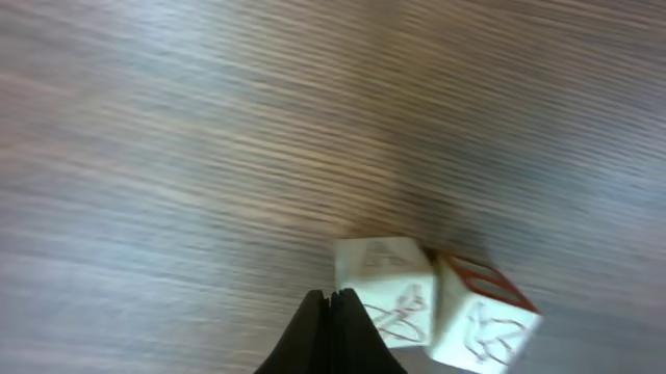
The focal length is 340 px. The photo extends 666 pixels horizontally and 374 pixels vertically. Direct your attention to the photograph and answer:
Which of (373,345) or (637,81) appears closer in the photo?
(373,345)

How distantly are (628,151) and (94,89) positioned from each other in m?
0.198

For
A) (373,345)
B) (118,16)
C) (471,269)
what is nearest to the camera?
(373,345)

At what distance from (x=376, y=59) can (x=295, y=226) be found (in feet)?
0.226

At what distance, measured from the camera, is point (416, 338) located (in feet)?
0.388

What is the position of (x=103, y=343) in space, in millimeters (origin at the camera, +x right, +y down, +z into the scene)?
(-101, 69, 147)

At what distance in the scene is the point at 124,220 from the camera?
130mm

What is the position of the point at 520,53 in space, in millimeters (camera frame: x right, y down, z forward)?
(66, -47, 117)

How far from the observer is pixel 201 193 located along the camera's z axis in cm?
12.8

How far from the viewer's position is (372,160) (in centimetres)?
12.7

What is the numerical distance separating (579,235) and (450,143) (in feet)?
0.232

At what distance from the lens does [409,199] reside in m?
0.132

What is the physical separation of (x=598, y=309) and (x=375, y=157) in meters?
0.127

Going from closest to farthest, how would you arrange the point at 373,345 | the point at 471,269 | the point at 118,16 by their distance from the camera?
the point at 373,345
the point at 118,16
the point at 471,269

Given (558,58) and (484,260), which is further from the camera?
(484,260)

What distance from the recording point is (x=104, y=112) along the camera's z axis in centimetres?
11.8

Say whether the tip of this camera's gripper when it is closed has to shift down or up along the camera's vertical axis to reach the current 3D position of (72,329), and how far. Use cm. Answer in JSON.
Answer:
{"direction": "down", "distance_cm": 2.8}

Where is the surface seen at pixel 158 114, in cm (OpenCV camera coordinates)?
(-6.2, -2.6, 11.9)

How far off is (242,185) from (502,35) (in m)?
0.106

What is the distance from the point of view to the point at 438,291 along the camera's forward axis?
0.411 ft

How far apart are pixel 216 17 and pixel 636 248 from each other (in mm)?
190

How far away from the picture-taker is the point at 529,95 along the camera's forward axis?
0.122 m

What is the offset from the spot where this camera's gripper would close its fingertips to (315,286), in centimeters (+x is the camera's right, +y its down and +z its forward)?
(-0.6, 0.8, 4.7)

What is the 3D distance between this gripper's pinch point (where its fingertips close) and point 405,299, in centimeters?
3.2

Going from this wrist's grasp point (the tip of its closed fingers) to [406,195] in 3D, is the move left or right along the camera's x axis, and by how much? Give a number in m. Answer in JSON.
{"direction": "right", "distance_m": 0.029}

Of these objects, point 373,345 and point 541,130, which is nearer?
point 373,345

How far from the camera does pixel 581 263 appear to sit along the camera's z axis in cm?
14.4
